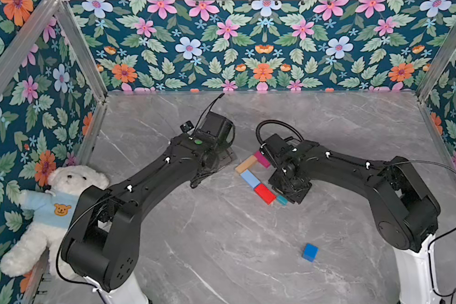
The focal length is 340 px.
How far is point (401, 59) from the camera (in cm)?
115.7
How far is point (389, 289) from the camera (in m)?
0.82
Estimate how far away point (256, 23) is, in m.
1.05
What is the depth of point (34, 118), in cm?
90.5
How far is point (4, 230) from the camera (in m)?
0.80
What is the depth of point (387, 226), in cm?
53.5
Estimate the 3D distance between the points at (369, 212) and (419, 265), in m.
0.14
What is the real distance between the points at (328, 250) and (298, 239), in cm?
8.0
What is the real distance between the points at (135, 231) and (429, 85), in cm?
114.2
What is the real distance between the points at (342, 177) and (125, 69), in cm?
88.1
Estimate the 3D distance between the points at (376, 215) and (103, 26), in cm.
94.2
